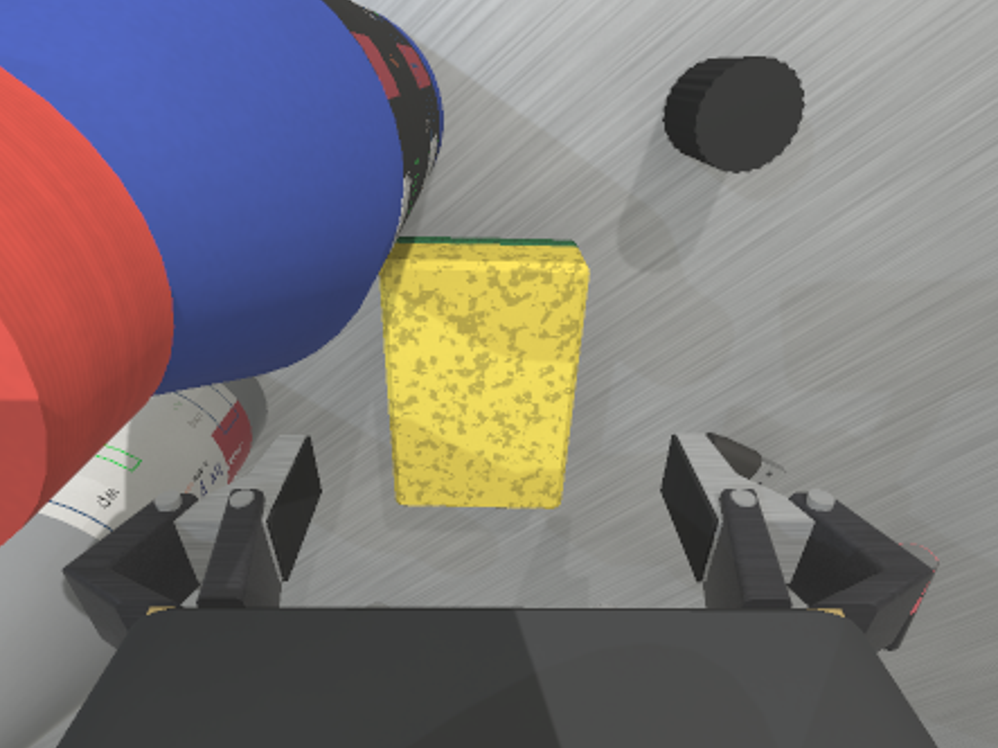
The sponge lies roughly 1.2 inches from the fingertips.
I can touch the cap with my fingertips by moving 2.1 inches right, 3.0 inches up and 1.1 inches forward.
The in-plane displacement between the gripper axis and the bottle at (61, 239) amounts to 0.9 inches left and 3.1 inches up.
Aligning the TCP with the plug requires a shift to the right.
